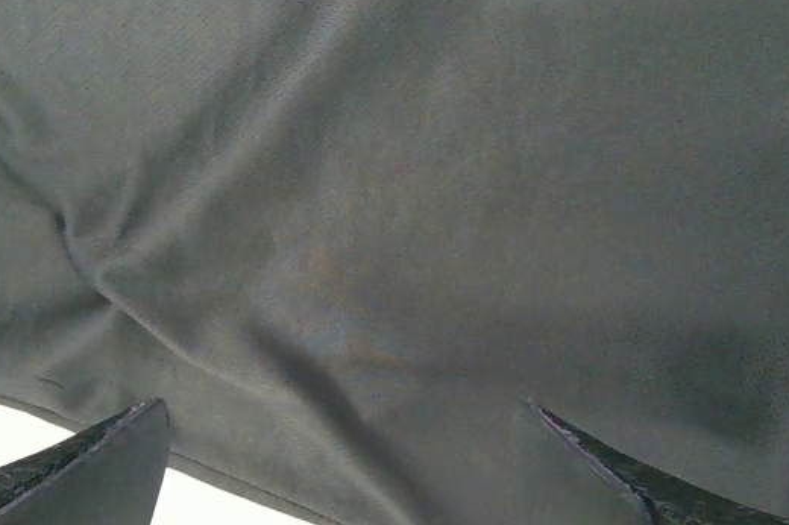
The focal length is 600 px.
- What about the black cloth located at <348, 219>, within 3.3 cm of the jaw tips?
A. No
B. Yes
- A
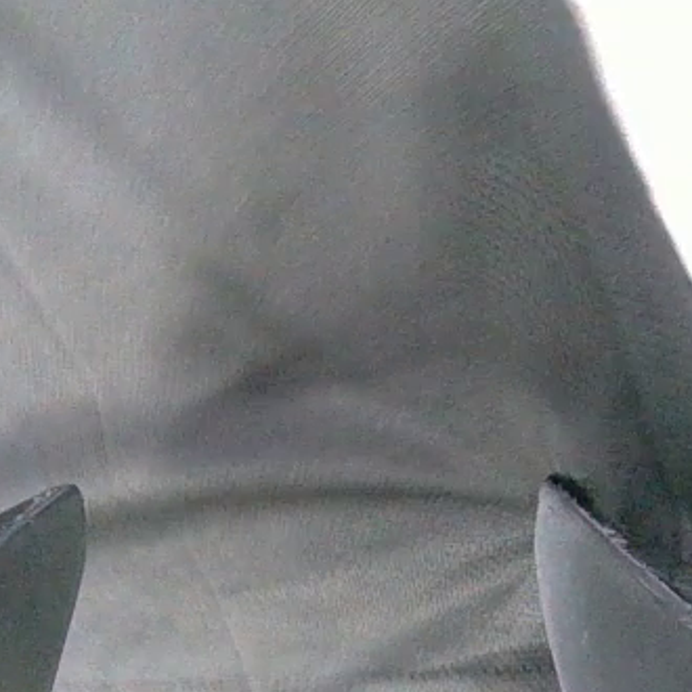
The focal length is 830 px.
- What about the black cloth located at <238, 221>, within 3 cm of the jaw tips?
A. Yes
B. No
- B
